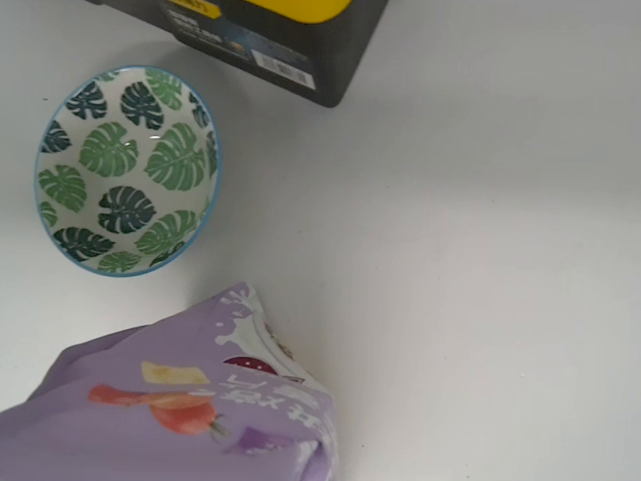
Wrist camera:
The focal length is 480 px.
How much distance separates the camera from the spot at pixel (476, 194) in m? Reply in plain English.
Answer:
About 0.316 m.
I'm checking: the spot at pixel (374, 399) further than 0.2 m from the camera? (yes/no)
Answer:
Yes
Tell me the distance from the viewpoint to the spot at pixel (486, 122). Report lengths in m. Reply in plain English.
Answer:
0.322 m from the camera.
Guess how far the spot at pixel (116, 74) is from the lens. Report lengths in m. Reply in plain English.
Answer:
Maybe 0.295 m.
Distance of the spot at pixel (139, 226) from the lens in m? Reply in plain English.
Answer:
0.323 m from the camera.
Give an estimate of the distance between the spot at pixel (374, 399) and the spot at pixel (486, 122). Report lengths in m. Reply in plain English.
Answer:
0.180 m
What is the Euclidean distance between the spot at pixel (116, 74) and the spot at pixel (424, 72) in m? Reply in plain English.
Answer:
Roughly 0.200 m in a straight line.
